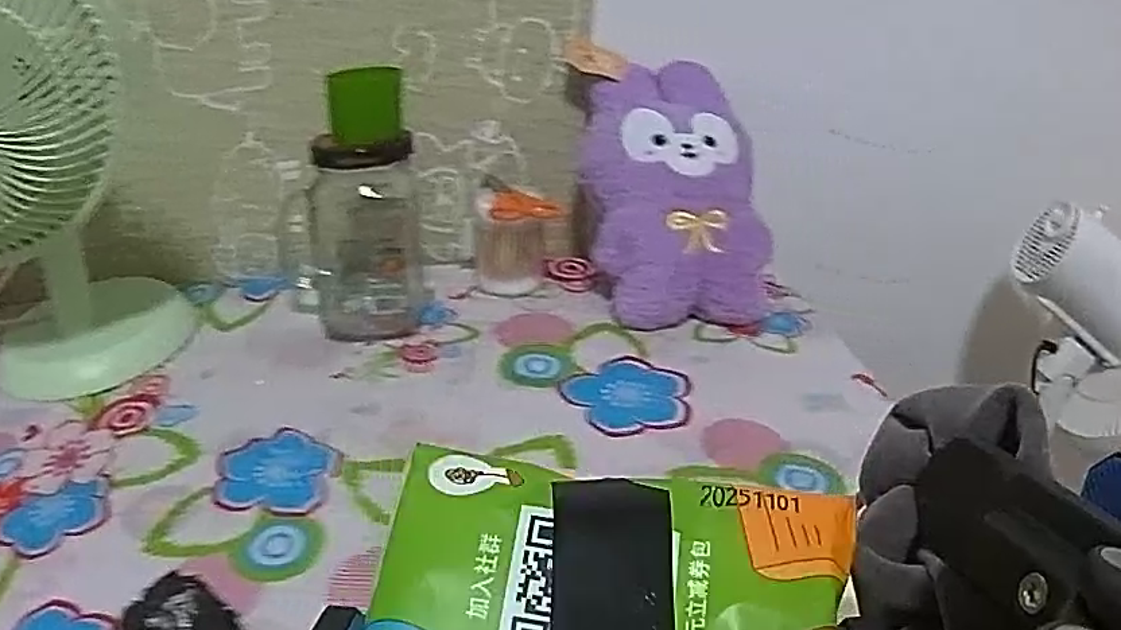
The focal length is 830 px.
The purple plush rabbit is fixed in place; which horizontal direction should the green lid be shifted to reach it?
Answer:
right
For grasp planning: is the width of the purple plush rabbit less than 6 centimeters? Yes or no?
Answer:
no
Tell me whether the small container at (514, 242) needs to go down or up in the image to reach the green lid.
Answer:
up
